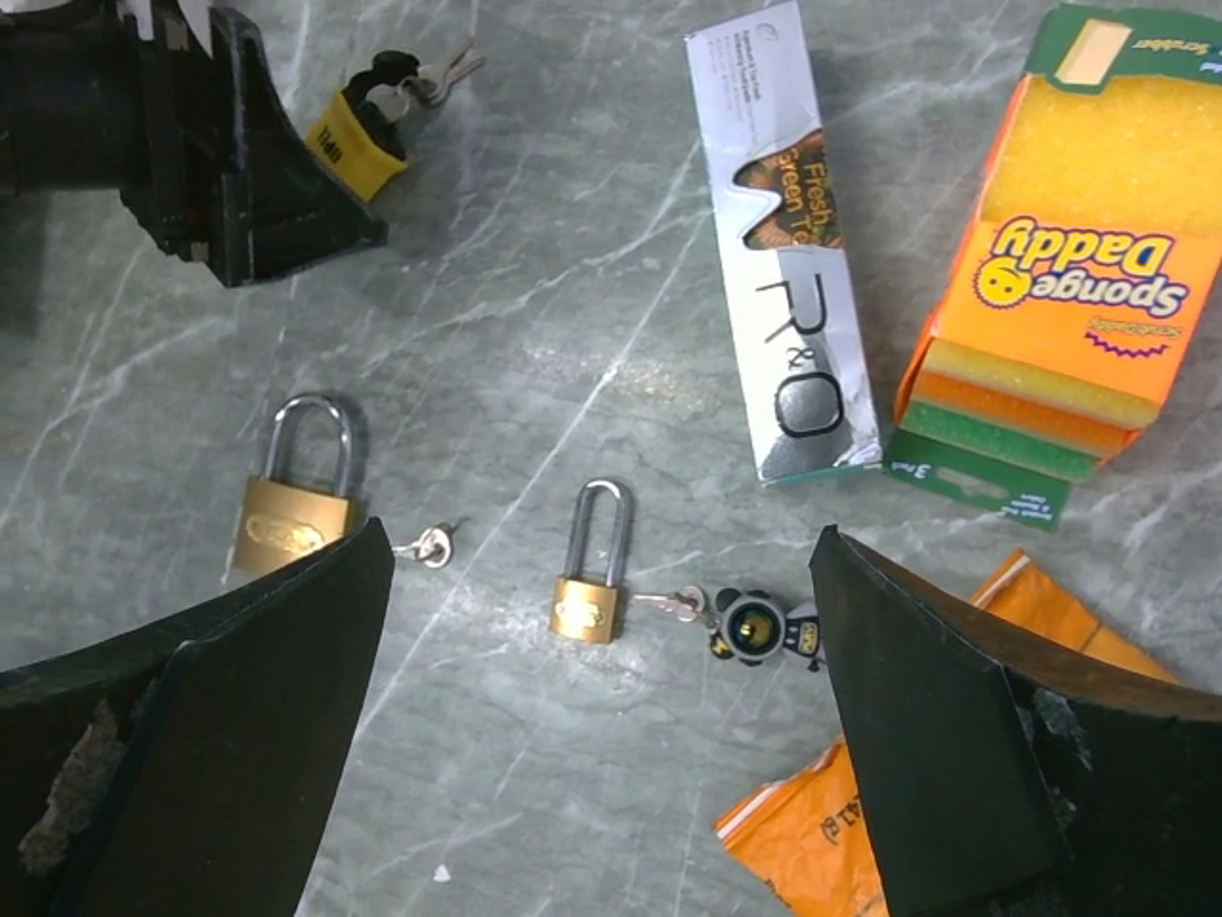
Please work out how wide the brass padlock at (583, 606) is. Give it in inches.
Somewhere near 1.1 in.
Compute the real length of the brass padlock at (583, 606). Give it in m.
It measures roughly 0.073 m.
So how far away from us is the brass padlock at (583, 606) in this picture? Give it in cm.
33.9 cm from the camera.
